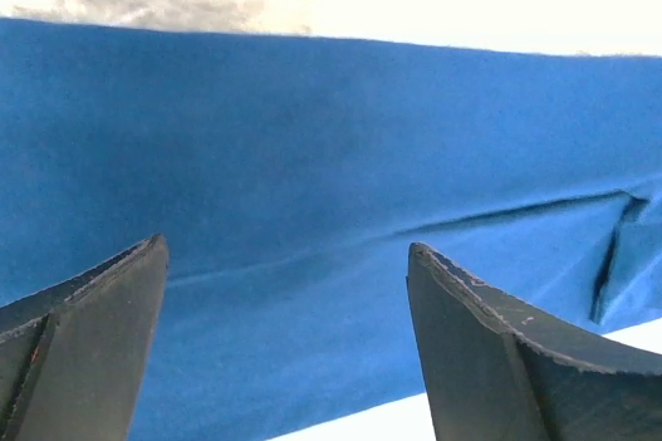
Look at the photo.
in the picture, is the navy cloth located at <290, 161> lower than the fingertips no
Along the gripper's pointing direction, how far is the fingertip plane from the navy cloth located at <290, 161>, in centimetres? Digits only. 5.8
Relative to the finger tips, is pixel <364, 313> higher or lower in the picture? lower
